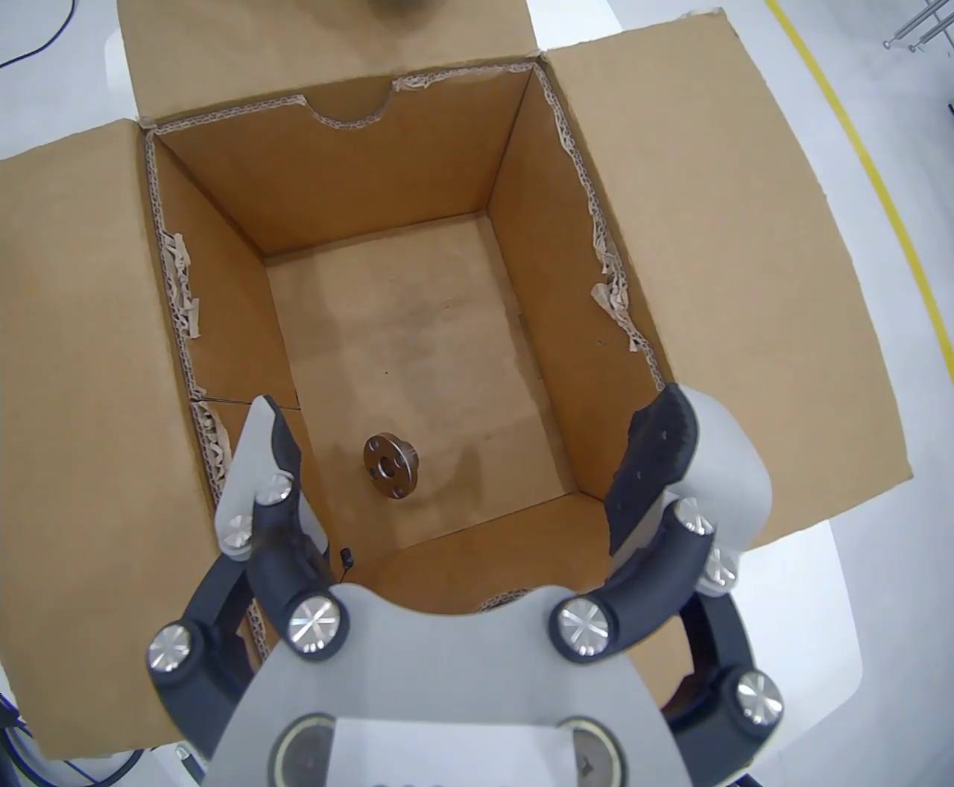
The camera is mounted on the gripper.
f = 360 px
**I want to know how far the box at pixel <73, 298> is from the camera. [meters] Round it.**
Roughly 0.16 meters from the viewpoint.

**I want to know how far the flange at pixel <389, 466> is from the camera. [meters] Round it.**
Roughly 0.30 meters from the viewpoint.

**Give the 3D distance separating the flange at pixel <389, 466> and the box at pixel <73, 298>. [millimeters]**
That's roughly 216 millimeters.

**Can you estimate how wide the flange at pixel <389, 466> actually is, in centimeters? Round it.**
The flange at pixel <389, 466>: about 4 centimeters.

